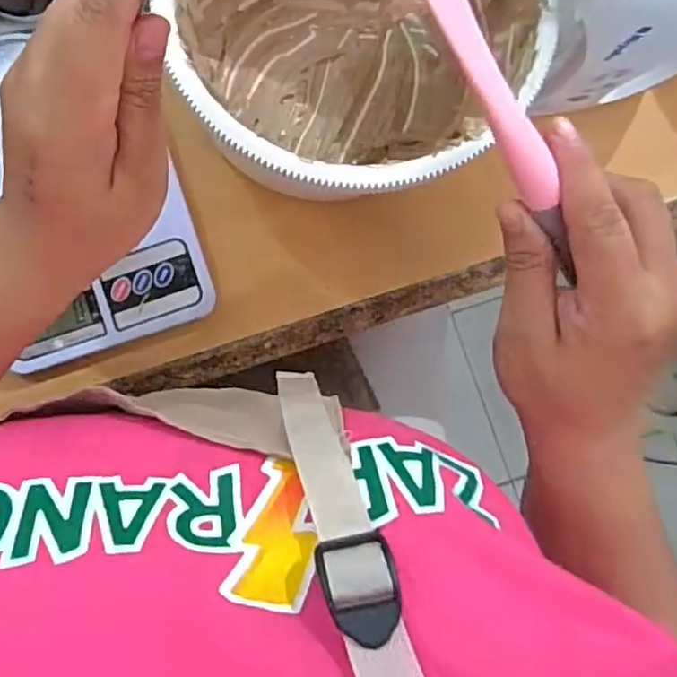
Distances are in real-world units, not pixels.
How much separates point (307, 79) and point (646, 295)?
0.837 ft

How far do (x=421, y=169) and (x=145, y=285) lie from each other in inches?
7.22

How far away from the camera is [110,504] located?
0.247m

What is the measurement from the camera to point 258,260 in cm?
42.7

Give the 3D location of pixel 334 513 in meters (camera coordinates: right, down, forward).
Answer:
(-0.005, 0.061, 0.255)

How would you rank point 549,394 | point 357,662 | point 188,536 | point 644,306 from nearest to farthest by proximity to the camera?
point 357,662 → point 188,536 → point 644,306 → point 549,394

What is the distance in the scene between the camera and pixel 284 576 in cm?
24.8

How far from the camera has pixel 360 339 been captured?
2.512 ft

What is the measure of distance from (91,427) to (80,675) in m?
0.110

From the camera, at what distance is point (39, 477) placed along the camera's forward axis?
0.251 metres

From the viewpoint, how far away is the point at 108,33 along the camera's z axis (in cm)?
17.7

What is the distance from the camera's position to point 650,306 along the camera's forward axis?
0.901 ft

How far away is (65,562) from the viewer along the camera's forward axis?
226 millimetres

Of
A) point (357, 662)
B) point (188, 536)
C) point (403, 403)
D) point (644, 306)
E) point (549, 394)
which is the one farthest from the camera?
point (403, 403)

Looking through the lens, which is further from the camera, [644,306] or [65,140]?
[644,306]

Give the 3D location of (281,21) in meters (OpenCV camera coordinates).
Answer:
(-0.041, -0.219, 0.422)

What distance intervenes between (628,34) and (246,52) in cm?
22.2

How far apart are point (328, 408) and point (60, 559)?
0.129 m

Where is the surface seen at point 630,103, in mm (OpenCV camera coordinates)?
(197, -167, 478)

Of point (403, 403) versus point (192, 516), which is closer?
point (192, 516)

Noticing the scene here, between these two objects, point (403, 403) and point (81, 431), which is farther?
point (403, 403)

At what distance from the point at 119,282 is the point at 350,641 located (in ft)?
0.823

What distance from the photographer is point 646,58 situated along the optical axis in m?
0.373
